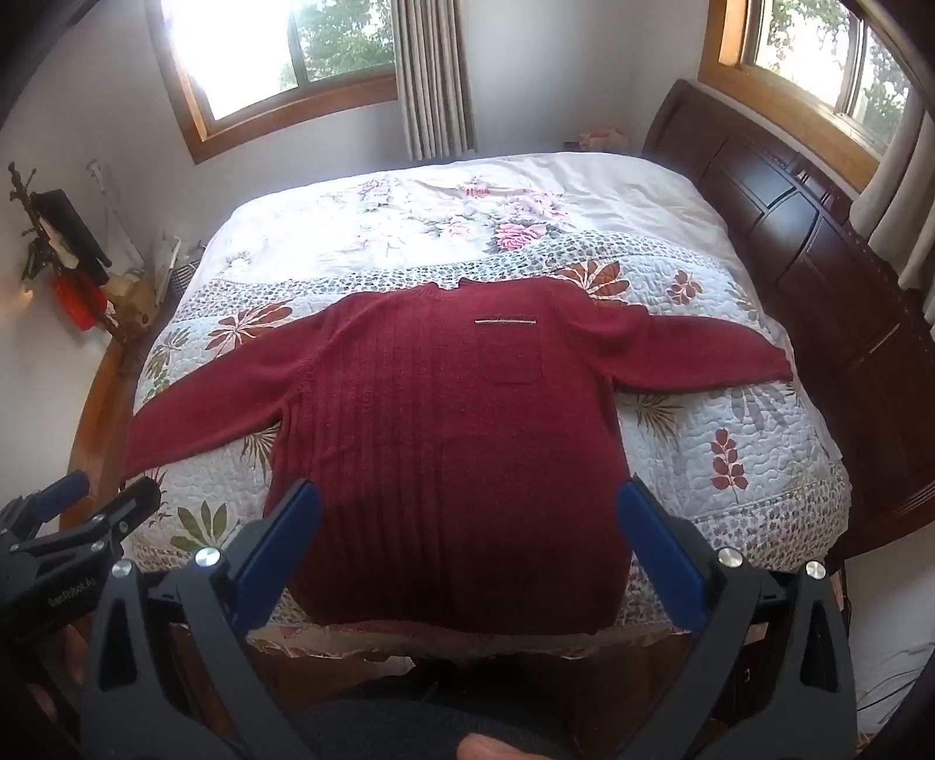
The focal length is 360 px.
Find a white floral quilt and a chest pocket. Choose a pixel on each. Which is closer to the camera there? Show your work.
White floral quilt: at (748, 463), depth ≈ 40.4 cm
Chest pocket: at (508, 341), depth ≈ 47.3 cm
Comparison: 40.4 < 47.3
Closer to the camera: white floral quilt
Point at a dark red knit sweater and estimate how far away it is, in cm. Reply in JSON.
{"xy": [453, 423], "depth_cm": 41.4}
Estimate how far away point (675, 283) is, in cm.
56.0
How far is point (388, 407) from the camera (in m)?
0.423
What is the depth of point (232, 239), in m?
1.122
